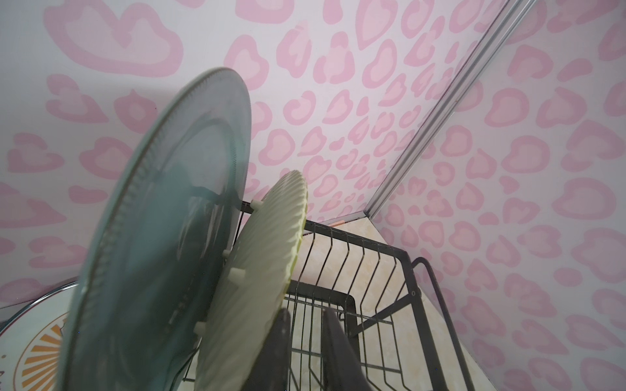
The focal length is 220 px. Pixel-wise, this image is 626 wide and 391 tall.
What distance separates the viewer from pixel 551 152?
0.409 m

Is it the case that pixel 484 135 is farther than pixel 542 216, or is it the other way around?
pixel 484 135

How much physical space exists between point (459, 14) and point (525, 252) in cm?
45.6

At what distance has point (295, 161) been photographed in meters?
0.438

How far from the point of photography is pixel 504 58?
0.442 metres

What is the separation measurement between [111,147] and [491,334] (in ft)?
2.697

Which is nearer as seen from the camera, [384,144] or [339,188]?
[384,144]

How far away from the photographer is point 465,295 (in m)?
0.564

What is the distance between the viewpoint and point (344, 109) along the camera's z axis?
15.96 inches

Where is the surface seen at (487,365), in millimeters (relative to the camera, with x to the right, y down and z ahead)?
(454, 392, 540)

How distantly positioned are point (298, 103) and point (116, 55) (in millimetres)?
223

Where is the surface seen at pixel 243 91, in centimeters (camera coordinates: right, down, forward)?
(-4.4, -6.9, 15.7)

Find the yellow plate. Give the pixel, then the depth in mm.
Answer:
(257, 270), 120 mm

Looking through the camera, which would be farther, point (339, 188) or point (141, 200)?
point (339, 188)

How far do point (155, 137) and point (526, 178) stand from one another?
2.035 feet

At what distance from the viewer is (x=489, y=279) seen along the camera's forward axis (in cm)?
51.6

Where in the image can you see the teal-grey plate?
(163, 220)

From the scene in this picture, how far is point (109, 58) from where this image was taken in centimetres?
21.7

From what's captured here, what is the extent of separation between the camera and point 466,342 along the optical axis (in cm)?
57.5
